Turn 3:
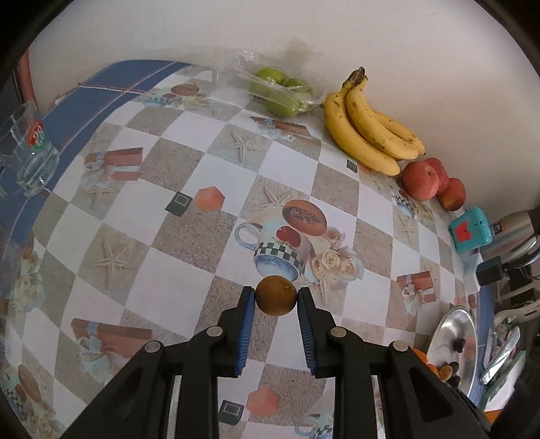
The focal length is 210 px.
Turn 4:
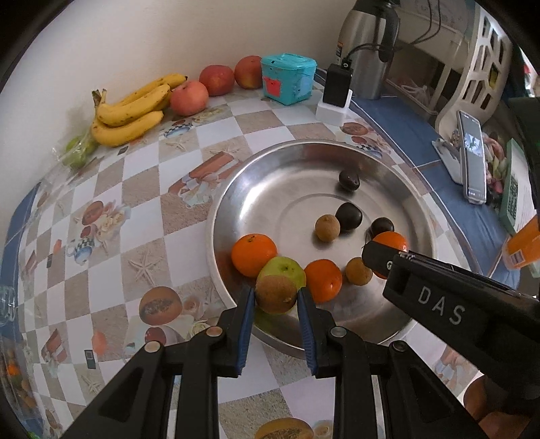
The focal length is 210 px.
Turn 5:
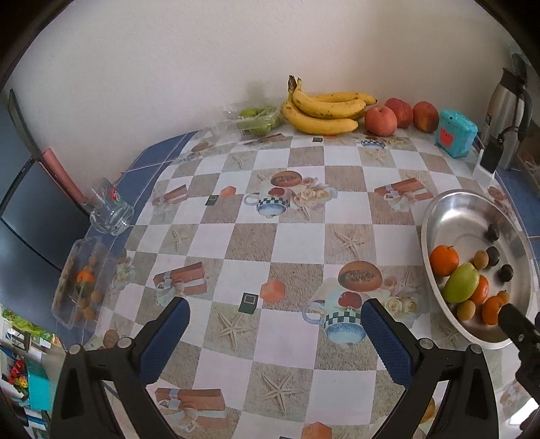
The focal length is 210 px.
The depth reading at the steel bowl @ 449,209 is 0.227 m.
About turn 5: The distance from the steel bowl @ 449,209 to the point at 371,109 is 0.264 m.
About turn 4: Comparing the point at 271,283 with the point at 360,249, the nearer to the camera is the point at 271,283.
